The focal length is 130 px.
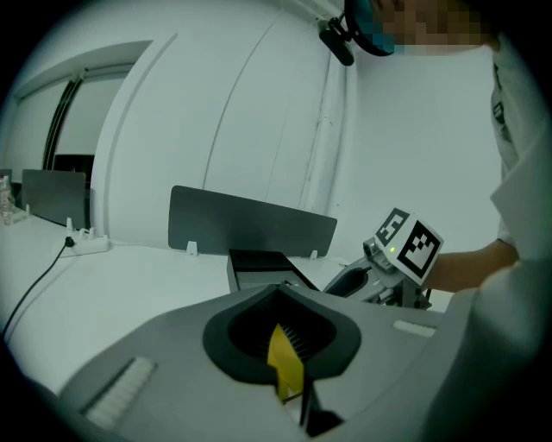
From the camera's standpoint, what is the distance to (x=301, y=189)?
0.73 m

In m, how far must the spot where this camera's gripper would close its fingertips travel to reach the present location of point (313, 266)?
0.58

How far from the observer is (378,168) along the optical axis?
736 millimetres

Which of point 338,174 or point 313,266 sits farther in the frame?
point 338,174

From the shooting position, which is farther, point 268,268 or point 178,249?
point 178,249

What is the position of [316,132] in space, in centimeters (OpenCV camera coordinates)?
(23.8, -51.9, 66.5)

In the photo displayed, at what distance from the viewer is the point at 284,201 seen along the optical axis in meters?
0.70

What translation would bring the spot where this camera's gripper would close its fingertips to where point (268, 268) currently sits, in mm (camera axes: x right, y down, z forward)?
(-32, 90, 266)

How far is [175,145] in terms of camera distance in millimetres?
422

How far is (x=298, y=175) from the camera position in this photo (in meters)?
0.70

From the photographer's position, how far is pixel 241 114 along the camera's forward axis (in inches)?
19.83

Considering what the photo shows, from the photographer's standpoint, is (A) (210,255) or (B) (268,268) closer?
(B) (268,268)

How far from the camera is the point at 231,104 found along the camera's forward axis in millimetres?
474

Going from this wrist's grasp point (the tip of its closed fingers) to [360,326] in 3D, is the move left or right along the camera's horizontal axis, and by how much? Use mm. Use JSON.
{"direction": "right", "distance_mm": 27}

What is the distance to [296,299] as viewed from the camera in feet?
0.27

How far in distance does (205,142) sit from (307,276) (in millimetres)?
721

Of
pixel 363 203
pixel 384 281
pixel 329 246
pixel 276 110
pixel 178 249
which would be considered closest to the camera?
pixel 384 281

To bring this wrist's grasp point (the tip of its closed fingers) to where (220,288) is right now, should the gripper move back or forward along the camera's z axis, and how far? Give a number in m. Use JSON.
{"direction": "forward", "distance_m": 0.217}

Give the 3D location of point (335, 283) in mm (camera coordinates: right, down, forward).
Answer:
(104, 113, 208)

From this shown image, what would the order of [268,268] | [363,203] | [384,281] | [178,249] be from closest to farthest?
[384,281], [268,268], [178,249], [363,203]

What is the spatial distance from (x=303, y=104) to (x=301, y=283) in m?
0.91

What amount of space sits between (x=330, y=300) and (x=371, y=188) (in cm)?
97.7

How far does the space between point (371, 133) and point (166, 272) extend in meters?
1.44

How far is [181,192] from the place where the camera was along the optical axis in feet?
1.26

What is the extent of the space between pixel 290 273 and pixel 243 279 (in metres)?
0.15

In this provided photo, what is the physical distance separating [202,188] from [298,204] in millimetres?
505

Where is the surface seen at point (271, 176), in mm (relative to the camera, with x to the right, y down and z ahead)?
(-27, -222, 638)
